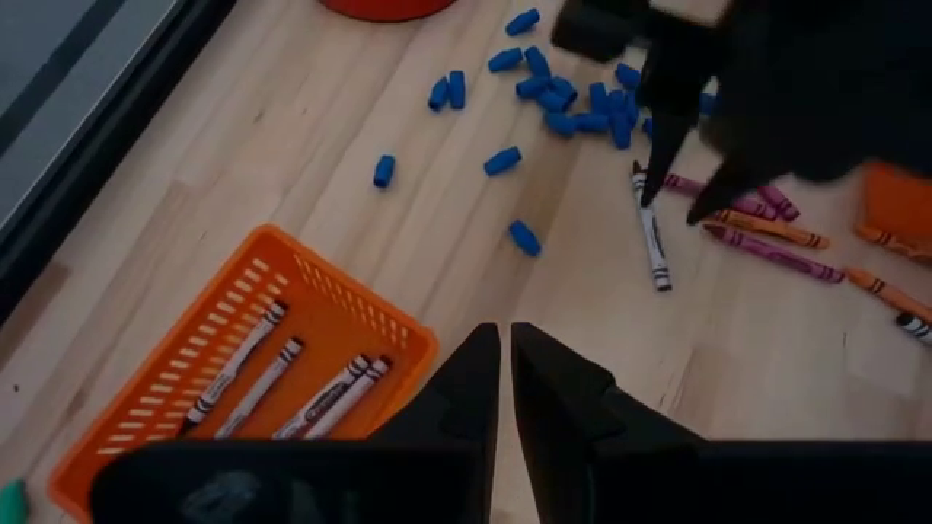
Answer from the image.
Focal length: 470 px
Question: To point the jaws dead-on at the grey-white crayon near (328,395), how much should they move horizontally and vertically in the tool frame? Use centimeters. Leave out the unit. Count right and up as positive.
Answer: -9.0, -10.3

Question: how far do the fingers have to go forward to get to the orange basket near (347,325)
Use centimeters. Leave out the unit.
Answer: 15.5

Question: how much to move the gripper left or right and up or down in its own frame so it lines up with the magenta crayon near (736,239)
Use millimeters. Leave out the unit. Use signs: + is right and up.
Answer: 162, -32

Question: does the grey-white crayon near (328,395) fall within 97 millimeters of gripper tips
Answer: No

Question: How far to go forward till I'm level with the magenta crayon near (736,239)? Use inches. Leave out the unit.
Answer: 7.7

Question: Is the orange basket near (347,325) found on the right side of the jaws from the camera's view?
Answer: No

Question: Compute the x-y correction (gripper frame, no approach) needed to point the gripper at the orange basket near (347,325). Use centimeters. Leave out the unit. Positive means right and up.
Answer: -8.3, -7.4

